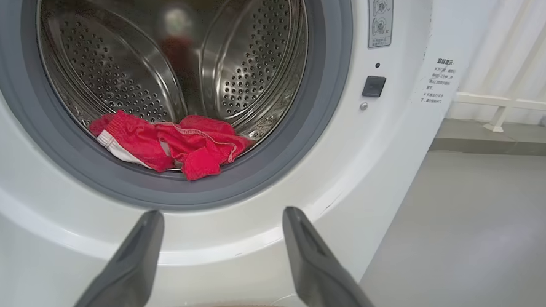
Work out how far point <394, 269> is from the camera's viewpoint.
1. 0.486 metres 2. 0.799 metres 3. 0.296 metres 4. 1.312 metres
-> 2.
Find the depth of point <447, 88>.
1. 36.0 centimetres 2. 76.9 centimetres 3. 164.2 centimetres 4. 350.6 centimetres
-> 1.
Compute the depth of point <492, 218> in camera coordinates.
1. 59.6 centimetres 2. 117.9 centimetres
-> 2.
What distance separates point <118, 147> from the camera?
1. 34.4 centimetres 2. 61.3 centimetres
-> 1.
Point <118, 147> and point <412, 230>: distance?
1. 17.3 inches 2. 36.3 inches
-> 2.
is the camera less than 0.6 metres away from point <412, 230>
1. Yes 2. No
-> 2.
